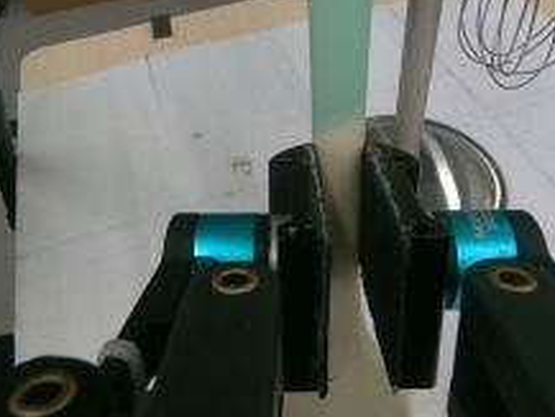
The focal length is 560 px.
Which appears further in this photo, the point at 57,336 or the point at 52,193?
the point at 52,193

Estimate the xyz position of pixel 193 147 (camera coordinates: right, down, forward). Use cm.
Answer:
(-6.7, -4.9, 44.3)

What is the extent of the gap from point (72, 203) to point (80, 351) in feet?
0.402

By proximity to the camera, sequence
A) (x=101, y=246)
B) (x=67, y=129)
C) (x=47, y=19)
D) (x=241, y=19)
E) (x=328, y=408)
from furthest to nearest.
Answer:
1. (x=47, y=19)
2. (x=241, y=19)
3. (x=67, y=129)
4. (x=101, y=246)
5. (x=328, y=408)

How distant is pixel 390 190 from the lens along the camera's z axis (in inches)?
3.38

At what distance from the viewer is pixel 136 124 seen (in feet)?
1.531

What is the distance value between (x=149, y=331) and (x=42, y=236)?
358mm

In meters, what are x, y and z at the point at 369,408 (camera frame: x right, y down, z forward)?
(0.017, 0.036, 0.104)

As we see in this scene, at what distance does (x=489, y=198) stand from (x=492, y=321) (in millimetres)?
343

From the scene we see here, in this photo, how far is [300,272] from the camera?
7.7cm

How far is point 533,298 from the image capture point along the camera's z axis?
64 millimetres

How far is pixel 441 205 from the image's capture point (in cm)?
37.8

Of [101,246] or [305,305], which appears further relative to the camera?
[101,246]

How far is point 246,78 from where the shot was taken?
0.499 metres

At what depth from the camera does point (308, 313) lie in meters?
0.078

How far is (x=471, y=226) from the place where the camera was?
3.13 inches

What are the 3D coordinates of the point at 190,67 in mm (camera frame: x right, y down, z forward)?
(-81, -132, 514)

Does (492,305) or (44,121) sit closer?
(492,305)

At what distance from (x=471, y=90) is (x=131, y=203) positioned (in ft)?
0.964

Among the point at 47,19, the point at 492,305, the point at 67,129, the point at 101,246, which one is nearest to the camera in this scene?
the point at 492,305

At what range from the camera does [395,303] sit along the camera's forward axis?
0.266 ft

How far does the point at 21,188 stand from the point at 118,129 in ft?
0.292

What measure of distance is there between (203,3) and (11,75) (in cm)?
63.4
